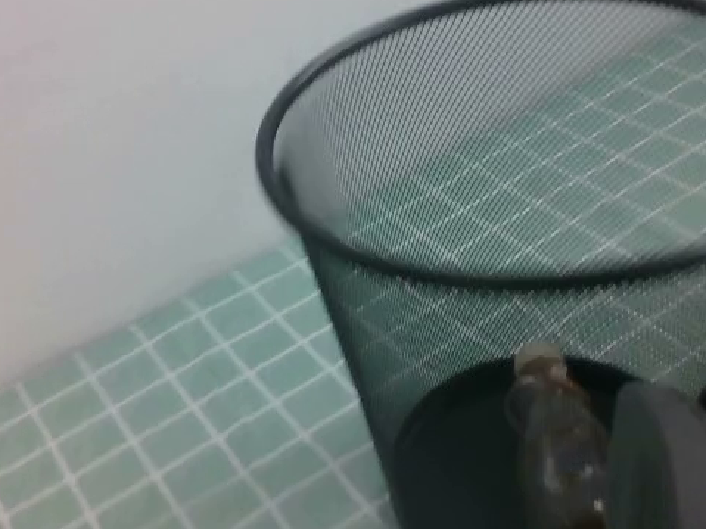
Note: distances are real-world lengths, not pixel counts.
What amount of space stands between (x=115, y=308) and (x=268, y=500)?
23.4 centimetres

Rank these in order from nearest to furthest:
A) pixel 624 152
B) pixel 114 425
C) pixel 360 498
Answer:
pixel 360 498 → pixel 114 425 → pixel 624 152

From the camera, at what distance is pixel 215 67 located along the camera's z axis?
0.665 meters

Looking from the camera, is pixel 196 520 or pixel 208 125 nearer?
pixel 196 520

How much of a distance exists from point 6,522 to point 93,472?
6.2cm

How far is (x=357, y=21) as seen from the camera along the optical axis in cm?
71.9

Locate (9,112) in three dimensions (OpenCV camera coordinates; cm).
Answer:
(-23.1, -10.2, 60.0)

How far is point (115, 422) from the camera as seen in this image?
642mm

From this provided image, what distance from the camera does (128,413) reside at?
647 mm

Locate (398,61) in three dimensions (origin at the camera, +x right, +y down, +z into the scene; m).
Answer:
(0.023, -0.105, 0.459)

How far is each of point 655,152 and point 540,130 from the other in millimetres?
100

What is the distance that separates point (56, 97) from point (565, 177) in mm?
396

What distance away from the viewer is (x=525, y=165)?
2.460 feet

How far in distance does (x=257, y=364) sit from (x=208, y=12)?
0.259 metres

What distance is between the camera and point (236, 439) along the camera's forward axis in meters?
0.608

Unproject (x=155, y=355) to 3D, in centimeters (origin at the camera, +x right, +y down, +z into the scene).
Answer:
(-15.3, 7.1, 68.8)

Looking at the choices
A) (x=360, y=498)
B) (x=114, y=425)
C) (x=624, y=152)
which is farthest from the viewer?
(x=624, y=152)

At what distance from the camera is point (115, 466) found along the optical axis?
0.611 m

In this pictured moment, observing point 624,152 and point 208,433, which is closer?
point 208,433

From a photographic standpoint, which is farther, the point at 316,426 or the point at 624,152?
the point at 624,152

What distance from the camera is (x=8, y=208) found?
0.631m

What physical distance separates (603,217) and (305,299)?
0.238 meters

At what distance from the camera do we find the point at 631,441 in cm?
9.8
